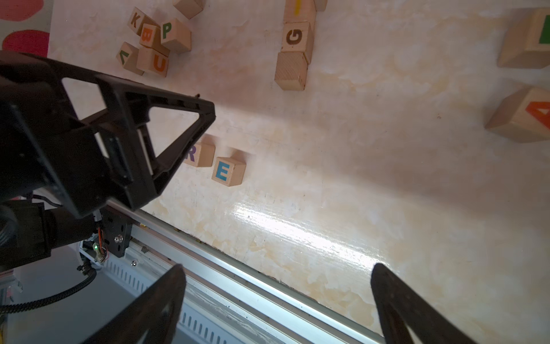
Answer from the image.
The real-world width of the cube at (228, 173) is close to 0.038 metres.
